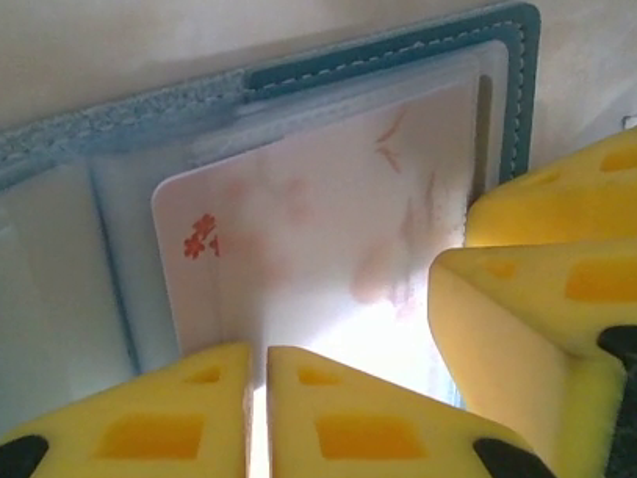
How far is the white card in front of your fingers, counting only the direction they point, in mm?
Depth-wise, along the approach, the white card lies in front of the fingers by 10 millimeters.
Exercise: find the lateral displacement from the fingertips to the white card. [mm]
The lateral move that lines the hand up with the white card is 6 millimeters right.
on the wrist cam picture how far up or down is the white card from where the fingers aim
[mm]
In the gripper's frame, the white card sits relative to its pointing line, up or down, at 18 millimeters up.
